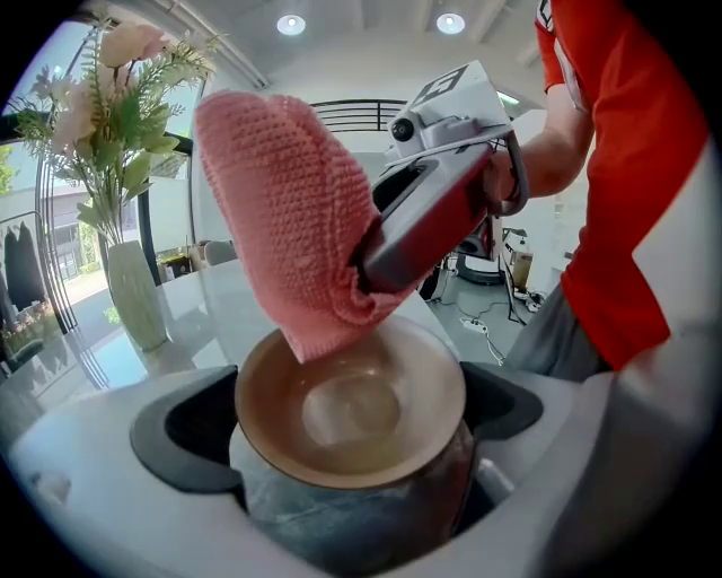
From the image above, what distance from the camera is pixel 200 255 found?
2.240m

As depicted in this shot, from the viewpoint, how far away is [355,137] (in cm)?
269.6
